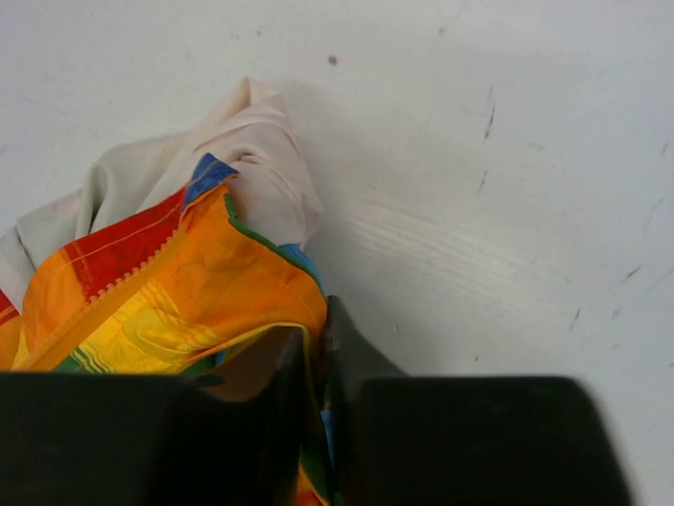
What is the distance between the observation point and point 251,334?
0.404 ft

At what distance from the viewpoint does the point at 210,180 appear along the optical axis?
15.0 centimetres

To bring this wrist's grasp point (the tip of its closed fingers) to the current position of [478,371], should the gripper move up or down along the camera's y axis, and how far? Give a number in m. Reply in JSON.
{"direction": "down", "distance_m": 0.055}

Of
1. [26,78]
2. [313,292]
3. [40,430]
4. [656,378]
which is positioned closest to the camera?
[40,430]

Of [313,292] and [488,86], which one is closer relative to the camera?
[313,292]

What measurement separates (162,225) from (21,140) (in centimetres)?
22.8

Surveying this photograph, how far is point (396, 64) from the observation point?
271mm

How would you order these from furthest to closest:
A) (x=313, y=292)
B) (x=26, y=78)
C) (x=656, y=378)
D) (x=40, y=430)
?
(x=26, y=78), (x=656, y=378), (x=313, y=292), (x=40, y=430)

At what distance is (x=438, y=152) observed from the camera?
0.878 ft

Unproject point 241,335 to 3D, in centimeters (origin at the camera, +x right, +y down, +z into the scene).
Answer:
(-2.8, 2.3, 12.2)

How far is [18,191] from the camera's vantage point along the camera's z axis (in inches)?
11.89

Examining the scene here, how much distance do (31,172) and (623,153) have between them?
40.8 cm

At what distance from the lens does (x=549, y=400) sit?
0.033 meters

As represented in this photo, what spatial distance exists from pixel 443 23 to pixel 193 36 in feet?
0.564

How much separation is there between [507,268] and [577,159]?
0.266ft

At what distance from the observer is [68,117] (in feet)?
0.975

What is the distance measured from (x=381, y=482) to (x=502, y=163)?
267 mm

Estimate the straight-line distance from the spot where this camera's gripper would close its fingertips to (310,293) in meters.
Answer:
0.021

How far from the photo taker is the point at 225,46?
0.284 meters

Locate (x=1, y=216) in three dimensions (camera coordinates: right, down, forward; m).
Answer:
(-0.250, -0.032, 0.303)

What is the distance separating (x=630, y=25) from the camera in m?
0.255

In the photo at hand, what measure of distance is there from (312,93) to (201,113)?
0.079 metres

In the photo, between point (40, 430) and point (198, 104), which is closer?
point (40, 430)

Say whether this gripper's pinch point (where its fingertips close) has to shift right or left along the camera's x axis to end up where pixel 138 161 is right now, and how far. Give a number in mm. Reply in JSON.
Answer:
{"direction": "left", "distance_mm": 121}

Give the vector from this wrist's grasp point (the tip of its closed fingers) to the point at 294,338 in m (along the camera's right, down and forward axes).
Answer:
(-0.004, 0.003, -0.049)

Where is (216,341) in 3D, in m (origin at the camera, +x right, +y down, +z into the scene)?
(-0.036, 0.025, 0.124)
